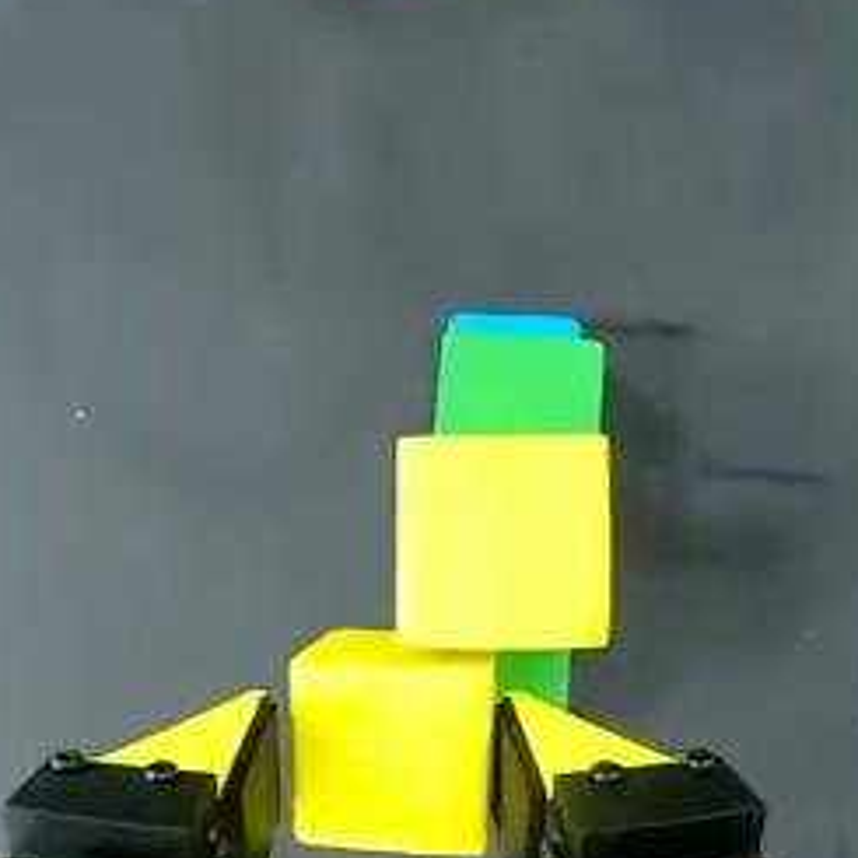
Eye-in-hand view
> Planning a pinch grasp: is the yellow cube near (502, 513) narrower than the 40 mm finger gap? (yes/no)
Yes
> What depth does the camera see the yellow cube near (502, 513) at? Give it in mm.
102
